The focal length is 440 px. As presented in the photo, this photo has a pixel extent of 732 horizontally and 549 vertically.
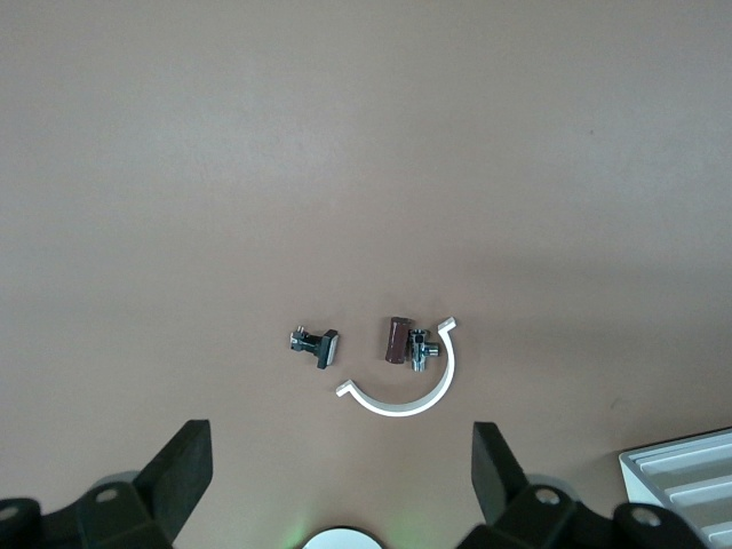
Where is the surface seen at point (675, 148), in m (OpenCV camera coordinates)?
(0.396, -0.170, 0.569)

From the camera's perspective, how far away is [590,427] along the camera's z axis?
2.125 feet

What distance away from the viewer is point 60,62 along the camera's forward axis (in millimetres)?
590

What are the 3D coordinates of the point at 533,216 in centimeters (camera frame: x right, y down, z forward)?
(22.1, -8.4, 59.5)

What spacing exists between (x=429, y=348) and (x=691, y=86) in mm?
472

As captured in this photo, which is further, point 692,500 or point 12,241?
point 12,241

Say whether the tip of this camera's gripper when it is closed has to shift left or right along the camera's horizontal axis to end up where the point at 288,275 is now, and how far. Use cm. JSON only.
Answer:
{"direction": "left", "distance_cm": 10.4}

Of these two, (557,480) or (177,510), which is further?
(557,480)

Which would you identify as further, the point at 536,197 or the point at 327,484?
the point at 327,484

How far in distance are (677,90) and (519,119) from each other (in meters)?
0.198

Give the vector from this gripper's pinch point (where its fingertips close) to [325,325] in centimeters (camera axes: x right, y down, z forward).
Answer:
(-5.3, 0.4, 47.6)

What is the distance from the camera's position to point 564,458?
0.659 metres

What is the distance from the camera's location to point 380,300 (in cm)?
62.9

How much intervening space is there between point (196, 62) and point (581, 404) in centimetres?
71.6

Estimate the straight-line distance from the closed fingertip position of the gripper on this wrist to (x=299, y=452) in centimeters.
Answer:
56.4

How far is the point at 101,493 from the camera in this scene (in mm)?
104

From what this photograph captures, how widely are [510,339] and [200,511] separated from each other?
0.561m

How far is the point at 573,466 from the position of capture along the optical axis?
2.166ft

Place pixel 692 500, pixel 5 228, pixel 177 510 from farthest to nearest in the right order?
pixel 5 228
pixel 692 500
pixel 177 510

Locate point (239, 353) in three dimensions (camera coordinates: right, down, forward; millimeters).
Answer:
(-193, 110, 656)

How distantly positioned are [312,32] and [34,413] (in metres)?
0.708

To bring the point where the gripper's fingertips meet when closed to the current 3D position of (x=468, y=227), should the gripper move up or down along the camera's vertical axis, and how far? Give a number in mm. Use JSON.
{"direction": "up", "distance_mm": 133}

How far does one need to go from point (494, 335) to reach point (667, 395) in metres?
0.266

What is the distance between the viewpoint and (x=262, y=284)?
2.079ft

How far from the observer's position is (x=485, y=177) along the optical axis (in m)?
0.589

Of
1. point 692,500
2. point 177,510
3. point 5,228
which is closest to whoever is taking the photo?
point 177,510

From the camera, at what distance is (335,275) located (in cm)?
62.5
